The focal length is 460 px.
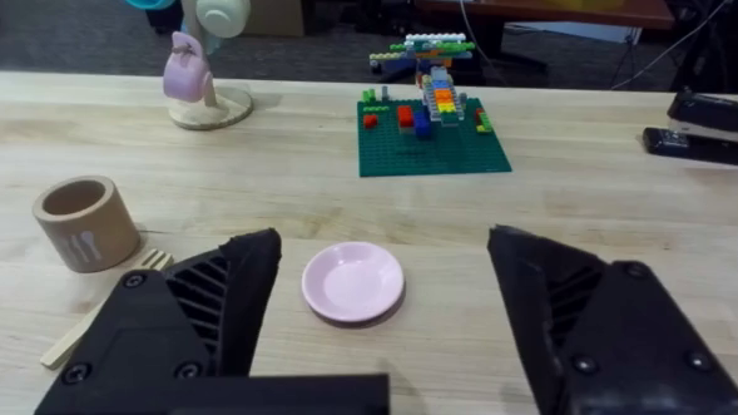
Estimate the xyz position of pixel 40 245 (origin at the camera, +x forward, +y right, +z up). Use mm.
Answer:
(410, -288, -33)

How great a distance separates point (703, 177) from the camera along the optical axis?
463 mm

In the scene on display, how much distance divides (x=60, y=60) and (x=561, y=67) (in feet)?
9.389

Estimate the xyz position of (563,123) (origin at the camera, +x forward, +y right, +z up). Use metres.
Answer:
(0.549, 0.236, 0.102)

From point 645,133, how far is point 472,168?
0.210 metres

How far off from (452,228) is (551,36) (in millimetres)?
2682

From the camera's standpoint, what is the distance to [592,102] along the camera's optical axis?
1.937 ft

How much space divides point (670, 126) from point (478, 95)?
0.227 metres

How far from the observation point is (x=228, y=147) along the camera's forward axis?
525 mm

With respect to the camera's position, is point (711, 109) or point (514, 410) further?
point (711, 109)

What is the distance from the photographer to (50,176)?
0.489 meters

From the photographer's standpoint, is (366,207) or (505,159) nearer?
(366,207)

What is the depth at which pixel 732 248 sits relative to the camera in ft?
1.271

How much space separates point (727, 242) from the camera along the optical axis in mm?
393

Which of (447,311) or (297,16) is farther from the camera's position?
(297,16)

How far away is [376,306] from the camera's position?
1.121 feet

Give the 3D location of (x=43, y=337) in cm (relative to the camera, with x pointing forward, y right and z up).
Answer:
(33.8, -23.5, -9.4)

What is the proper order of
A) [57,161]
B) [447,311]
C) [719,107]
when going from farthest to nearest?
[57,161], [719,107], [447,311]

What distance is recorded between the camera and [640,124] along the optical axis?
21.40 inches

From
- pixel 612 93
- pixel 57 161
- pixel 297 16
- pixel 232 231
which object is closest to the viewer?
pixel 232 231

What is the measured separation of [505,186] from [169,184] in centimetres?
34.1

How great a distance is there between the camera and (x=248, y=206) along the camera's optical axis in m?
0.444

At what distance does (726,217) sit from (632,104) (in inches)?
8.61
